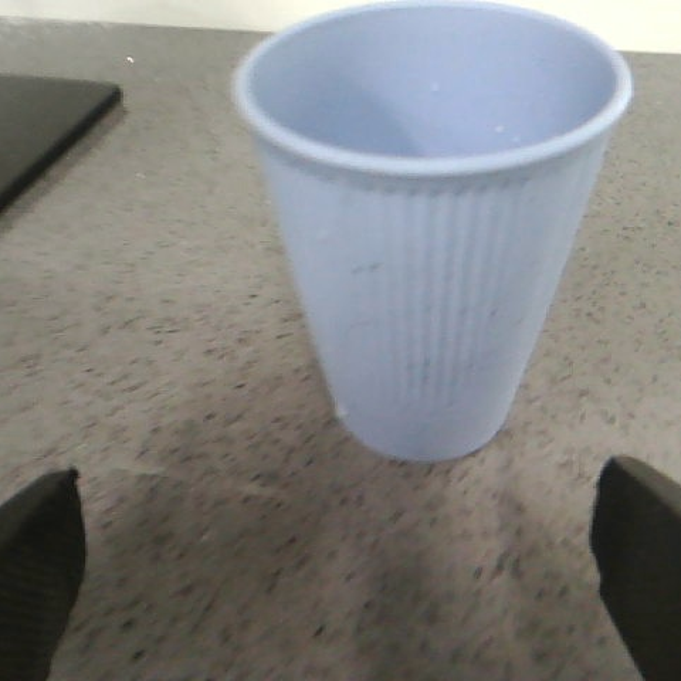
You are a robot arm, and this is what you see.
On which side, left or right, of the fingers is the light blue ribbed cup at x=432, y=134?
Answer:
right
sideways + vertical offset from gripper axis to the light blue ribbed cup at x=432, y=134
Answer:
22mm to the right, then 55mm up
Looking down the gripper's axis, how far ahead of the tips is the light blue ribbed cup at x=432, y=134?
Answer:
~82mm
